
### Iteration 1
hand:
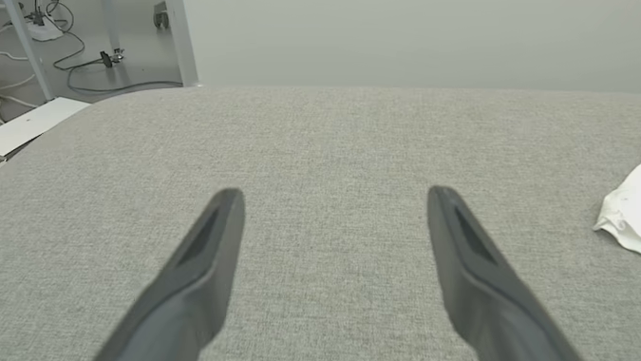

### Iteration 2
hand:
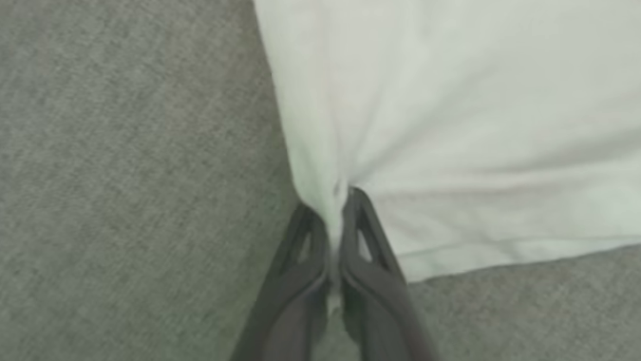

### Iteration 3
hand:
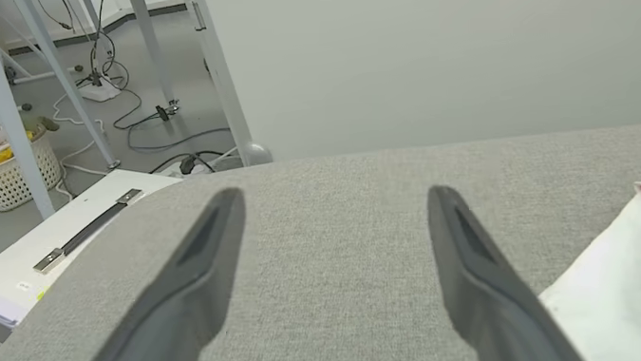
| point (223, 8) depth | 56.7 centimetres. |
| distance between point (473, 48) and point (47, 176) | 112.3 centimetres. |
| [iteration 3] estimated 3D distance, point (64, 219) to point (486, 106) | 68.1 centimetres. |
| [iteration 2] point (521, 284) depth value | 11.5 centimetres. |
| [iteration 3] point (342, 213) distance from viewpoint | 31.2 centimetres. |
